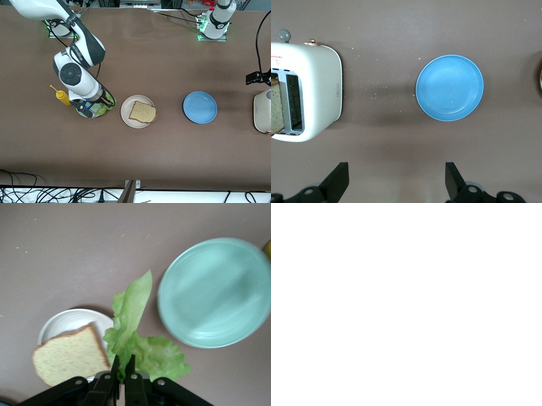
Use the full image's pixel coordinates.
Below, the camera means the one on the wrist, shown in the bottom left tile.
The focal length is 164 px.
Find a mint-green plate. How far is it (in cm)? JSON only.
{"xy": [216, 292], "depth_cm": 31.0}
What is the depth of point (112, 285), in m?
0.329
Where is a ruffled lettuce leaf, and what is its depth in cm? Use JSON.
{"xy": [135, 338], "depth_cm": 15.8}
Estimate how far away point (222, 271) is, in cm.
29.9
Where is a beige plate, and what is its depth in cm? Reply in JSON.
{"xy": [71, 323], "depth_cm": 33.5}
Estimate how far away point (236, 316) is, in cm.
31.8
